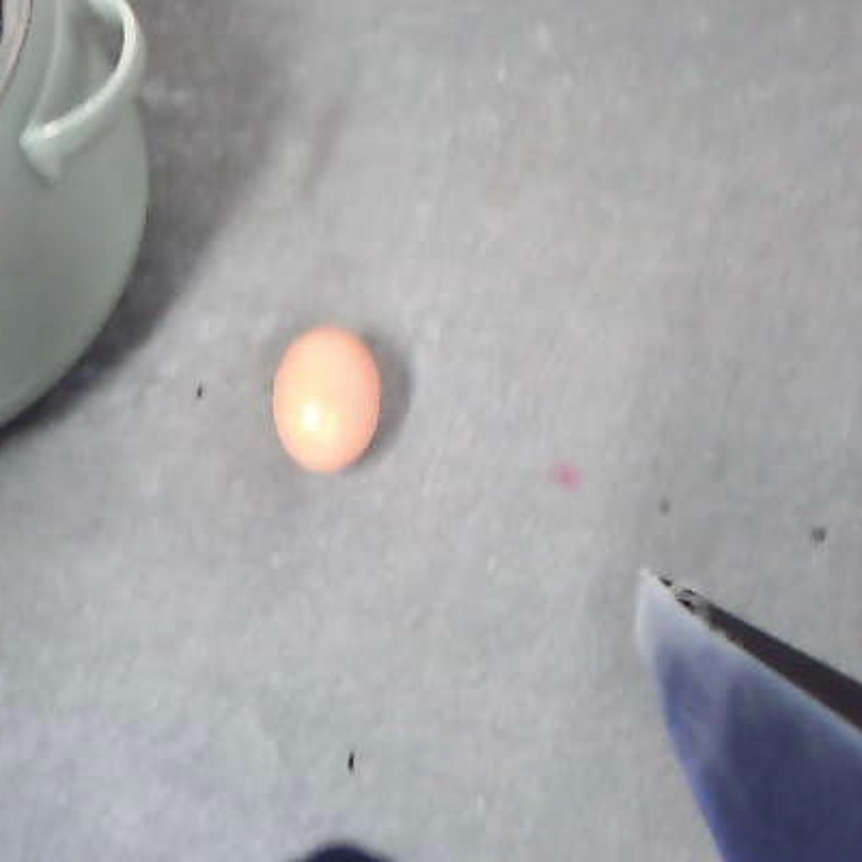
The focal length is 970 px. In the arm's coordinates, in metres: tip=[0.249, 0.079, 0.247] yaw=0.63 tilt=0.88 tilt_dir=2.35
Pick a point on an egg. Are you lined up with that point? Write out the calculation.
Egg: pixel (326, 397)
Going straight down, the gripper lands at: (436, 802)
Offset right in the image ≈ -0.033 m
Offset up in the image ≈ 0.138 m
Image right, in the arm's axes = (cos(yaw), sin(yaw)) = (cos(0.63), sin(0.63)) = (0.808, 0.589)
Image up, in the arm's axes = (-sin(yaw), cos(yaw)) = (-0.589, 0.808)
Move = offset right × image right + offset up × image up = -0.033 × (0.808, 0.589) + 0.138 × (-0.589, 0.808) = (-0.108, 0.092) m
Target = tip + move = (0.249, 0.079) + (-0.108, 0.092) = (0.141, 0.171) m
Length of the move = √((-0.108)² + 0.092²) = 0.142 m
Lined up (within 0.02 m)? 0.142 ≥ 0.02, so no
